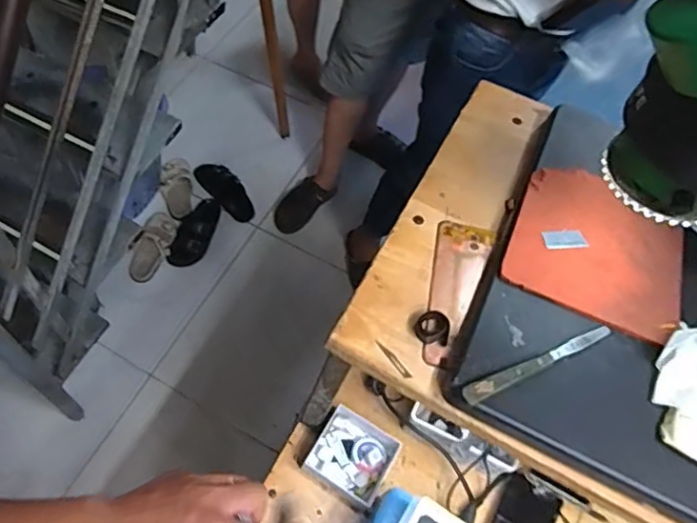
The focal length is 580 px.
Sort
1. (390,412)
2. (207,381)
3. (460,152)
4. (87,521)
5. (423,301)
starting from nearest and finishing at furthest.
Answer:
1. (87,521)
2. (423,301)
3. (460,152)
4. (390,412)
5. (207,381)

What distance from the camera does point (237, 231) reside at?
178.6cm

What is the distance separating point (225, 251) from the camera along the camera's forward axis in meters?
1.750

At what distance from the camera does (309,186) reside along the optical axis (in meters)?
1.880

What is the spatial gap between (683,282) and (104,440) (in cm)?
129.5

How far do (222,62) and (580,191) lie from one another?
6.270 feet

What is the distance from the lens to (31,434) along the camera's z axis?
1.356 meters

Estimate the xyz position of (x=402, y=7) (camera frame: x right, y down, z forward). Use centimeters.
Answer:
(11.5, -58.8, 137.9)

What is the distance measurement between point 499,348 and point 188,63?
1921 millimetres

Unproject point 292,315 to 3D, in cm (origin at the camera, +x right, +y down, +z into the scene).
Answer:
(-16.4, 15.3, 161.9)

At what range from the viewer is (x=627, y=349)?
51.9 centimetres

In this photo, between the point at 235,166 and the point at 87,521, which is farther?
the point at 235,166

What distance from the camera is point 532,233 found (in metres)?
0.563

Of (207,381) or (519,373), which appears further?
(207,381)

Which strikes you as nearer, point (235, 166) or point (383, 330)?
point (383, 330)

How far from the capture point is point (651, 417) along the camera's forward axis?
1.612 ft

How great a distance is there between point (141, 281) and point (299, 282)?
1.559ft

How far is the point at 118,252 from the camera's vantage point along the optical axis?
4.199 feet

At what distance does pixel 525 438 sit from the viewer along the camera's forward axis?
1.577 feet

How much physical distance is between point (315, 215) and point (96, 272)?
814mm

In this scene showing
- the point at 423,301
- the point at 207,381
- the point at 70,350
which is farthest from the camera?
the point at 207,381

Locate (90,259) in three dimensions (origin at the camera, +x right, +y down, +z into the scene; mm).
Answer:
(-589, -4, 1236)

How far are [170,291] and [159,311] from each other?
2.94 inches
